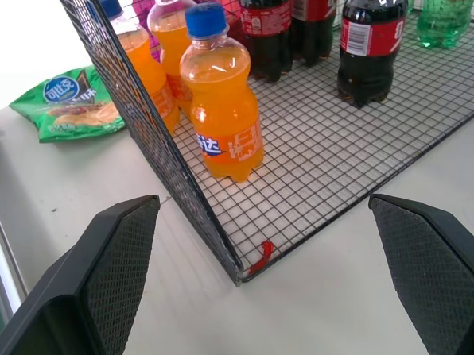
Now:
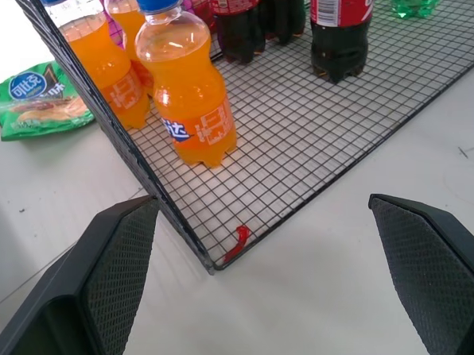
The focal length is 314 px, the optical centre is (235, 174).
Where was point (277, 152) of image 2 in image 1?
[301, 171]
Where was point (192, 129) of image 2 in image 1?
[225, 146]
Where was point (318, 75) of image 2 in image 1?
[343, 98]
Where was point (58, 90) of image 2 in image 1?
[90, 95]
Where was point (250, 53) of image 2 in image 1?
[277, 73]
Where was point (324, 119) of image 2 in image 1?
[347, 142]
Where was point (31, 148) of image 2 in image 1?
[63, 150]
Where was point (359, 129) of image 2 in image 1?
[382, 155]
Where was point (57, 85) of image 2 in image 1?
[89, 90]
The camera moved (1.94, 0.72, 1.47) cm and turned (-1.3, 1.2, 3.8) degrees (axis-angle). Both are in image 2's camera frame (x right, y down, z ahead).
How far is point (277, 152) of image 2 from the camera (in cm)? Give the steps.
Match in image 1: (301, 171)
Lens distortion: small
Corrected for the turn = (301, 171) rotated by (1.3, -1.2, -3.8) degrees = (294, 160)
Shift in x = 294 − 277 = 17 px
Pixels from centre = 294 − 235 = 59 px
Depth = (focal length × move right − pixels from centre × move ahead) / shift = (314 × 1.94 − 59 × 1.47) / 17 = (609.16 − 86.73) / 17 = 522.43 / 17 = 30.7 cm
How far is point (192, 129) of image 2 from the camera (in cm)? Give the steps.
Match in image 1: (225, 146)
Lens distortion: small
Corrected for the turn = (225, 146) rotated by (1.3, -1.2, -3.8) degrees = (216, 140)
Shift in x = 216 − 192 = 24 px
Pixels from centre = 216 − 235 = -19 px
Depth = (focal length × move right − pixels from centre × move ahead) / shift = (314 × 1.94 − (-19) × 1.47) / 24 = (609.16 − (-27.93)) / 24 = 637.09 / 24 = 26.5 cm
